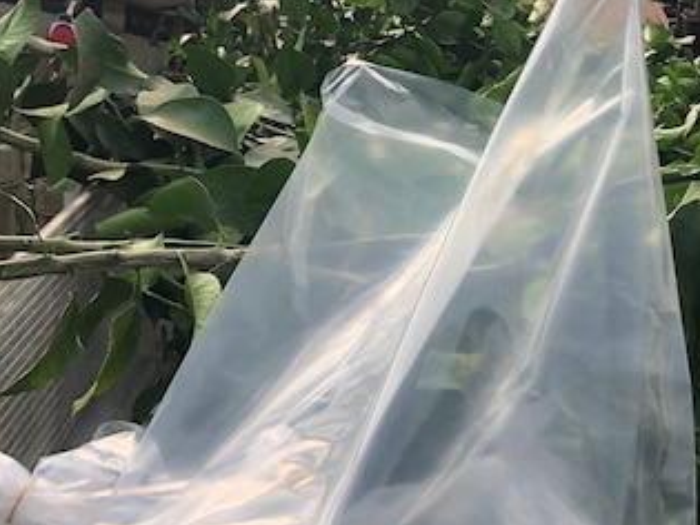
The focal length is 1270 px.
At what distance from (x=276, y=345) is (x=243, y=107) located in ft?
1.61

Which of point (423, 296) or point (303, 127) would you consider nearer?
point (423, 296)

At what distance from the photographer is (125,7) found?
2.55 metres

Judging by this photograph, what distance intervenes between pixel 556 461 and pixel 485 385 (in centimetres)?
4

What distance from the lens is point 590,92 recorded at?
0.61 metres

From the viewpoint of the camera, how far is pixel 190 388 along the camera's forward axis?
62 cm

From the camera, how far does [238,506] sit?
55 centimetres

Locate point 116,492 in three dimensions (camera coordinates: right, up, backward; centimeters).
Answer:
(-10, -10, -60)

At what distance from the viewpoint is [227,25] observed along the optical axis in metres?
2.40

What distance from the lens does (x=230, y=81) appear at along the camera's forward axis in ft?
3.87

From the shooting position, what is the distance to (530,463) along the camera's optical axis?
52cm

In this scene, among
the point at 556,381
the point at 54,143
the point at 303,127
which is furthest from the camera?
the point at 303,127

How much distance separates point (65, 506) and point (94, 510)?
17mm

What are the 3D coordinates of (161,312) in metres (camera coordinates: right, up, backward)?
(-0.13, -0.03, -0.94)

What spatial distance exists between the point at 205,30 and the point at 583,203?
6.84 feet

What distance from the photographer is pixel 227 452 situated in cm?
59

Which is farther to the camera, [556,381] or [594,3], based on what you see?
[594,3]

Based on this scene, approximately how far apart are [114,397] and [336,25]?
2.98 feet

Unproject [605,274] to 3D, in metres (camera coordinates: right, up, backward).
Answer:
(0.11, -0.01, -0.55)

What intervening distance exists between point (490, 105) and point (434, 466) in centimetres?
36

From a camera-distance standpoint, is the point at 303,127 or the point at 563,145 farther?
the point at 303,127

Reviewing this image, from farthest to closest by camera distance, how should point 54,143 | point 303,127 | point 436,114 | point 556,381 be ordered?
point 303,127 → point 54,143 → point 436,114 → point 556,381

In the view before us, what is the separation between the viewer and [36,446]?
0.94 m
